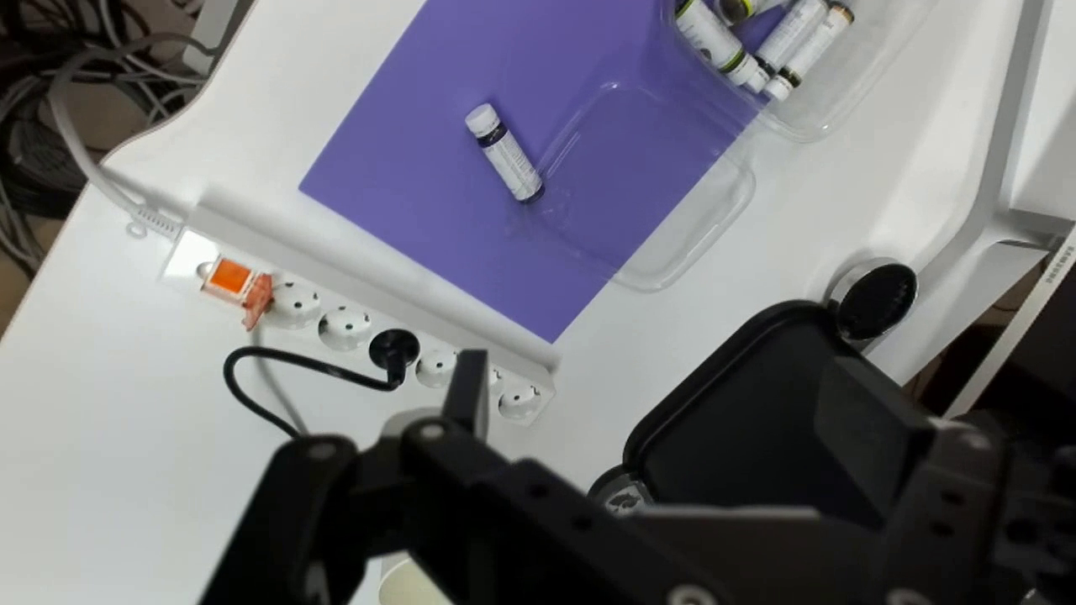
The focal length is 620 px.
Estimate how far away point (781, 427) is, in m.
0.593
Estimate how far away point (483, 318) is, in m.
0.541
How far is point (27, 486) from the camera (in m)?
0.501
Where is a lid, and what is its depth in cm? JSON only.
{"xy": [483, 118], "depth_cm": 43.4}
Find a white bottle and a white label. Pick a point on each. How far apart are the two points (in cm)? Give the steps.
White bottle: at (786, 81), depth ≈ 47.7 cm
White label: at (514, 166), depth ≈ 45.4 cm
Offset across the image ≈ 22.1 cm
Depth offset = 47.7 − 45.4 = 2.3 cm
Total distance = √(offset across the image² + depth offset²) = √(22.1² + 2.3²) = 22.2 cm
